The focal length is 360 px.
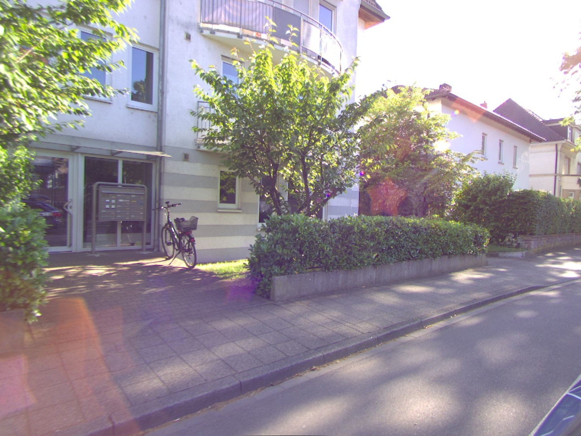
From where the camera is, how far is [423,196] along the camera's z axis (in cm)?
1913

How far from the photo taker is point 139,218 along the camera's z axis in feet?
26.6

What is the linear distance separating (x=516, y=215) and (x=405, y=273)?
28.6 ft

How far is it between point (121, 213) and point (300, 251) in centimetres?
448

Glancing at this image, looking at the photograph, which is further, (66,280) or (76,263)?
(76,263)

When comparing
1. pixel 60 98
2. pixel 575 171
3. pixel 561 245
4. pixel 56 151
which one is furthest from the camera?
pixel 575 171

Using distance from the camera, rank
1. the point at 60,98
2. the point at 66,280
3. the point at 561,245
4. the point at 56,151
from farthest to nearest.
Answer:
the point at 561,245 > the point at 56,151 > the point at 66,280 > the point at 60,98

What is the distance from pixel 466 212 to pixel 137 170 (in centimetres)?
1222

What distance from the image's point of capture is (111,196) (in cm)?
770

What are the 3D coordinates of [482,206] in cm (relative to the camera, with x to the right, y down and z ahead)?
(764, -43, 1438)

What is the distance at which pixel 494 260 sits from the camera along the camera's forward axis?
1112cm

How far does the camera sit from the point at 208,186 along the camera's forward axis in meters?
9.21

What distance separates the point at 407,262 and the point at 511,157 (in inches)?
852

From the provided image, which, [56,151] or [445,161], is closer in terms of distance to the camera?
[56,151]

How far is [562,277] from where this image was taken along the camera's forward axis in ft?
29.3

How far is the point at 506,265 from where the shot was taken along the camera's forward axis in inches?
409

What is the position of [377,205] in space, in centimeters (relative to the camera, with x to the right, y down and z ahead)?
(448, -60, 1867)

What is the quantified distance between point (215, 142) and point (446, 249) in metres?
5.94

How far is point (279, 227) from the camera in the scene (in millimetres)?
5822

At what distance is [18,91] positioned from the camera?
12.1 ft

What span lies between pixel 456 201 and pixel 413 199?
15.0ft

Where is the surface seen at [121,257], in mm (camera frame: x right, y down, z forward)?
(-3458, 782, 7383)
